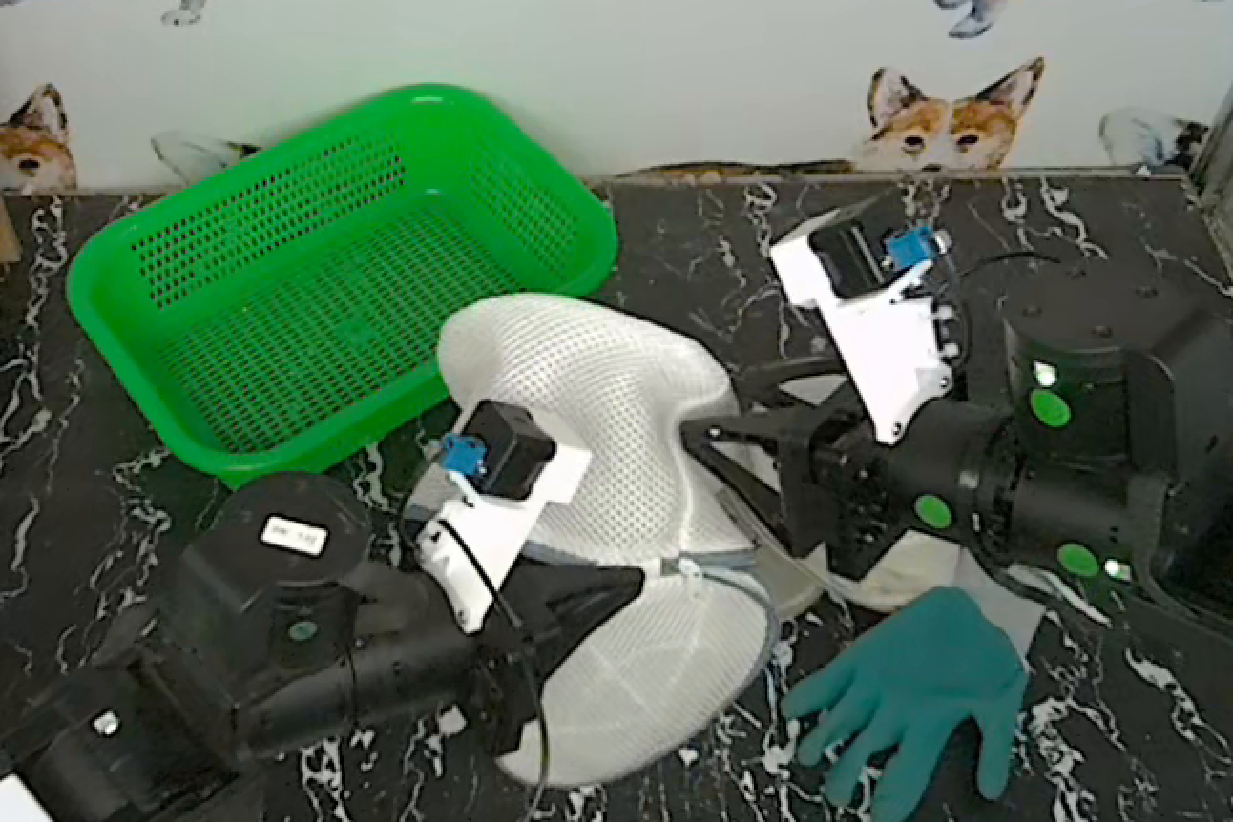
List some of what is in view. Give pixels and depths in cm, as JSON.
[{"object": "green rubber glove", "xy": [938, 660], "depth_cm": 94.5}]
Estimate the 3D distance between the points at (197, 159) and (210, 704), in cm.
78.0
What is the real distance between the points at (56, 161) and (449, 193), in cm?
35.2
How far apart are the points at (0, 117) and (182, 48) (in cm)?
18.2
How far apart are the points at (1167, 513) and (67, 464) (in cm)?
79.8
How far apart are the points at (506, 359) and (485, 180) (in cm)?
54.9
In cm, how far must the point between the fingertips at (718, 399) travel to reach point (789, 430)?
9.0
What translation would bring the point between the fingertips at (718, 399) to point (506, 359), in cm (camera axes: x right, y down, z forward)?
-9.9, -1.9, -1.1
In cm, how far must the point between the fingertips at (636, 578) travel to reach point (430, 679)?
12.3
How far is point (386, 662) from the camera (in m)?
0.59
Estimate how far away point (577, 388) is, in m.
0.65
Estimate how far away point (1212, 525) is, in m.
0.51
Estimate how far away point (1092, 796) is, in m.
0.90
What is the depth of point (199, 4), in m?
1.13
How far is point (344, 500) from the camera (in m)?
0.55
